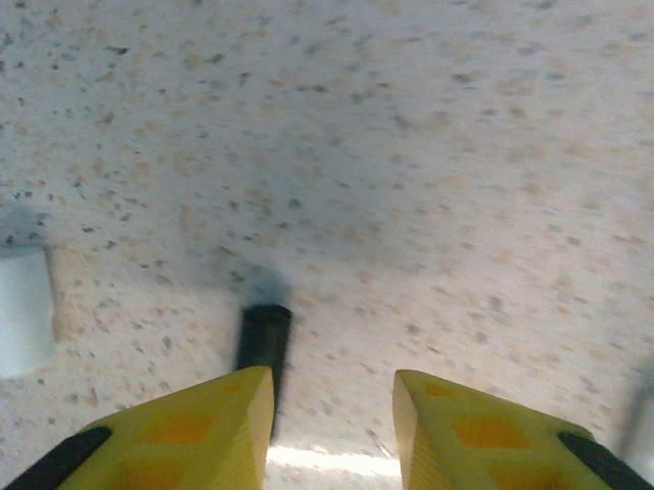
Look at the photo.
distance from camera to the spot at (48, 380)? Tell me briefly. That's 11.6 centimetres.
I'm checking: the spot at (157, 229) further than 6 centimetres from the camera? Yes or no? yes
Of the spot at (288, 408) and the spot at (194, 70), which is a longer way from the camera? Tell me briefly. My answer is the spot at (288, 408).
